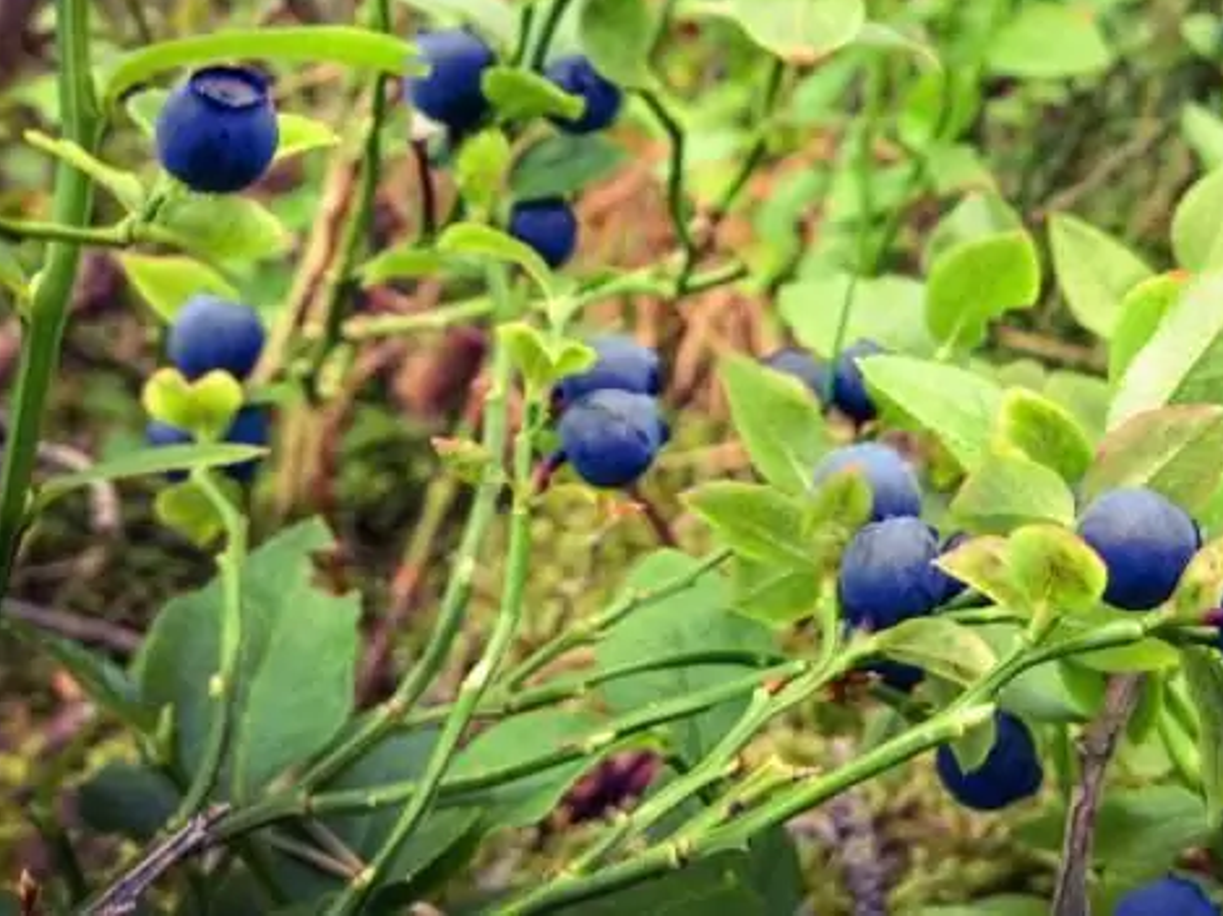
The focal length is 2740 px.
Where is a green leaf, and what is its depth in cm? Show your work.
Location: (267, 50)
Endpoints: (110, 69), (413, 45)
Size in the image = sqrt((413 - 110)^2 + (69 - 45)^2) = 304 px
Real size: about 1.8 cm
Depth = focal length * real size / size in the image = 2740 * 1.8 / 304 = 16.2 cm
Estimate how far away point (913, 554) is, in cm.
15.2
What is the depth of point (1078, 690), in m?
0.163
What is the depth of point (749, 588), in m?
0.164
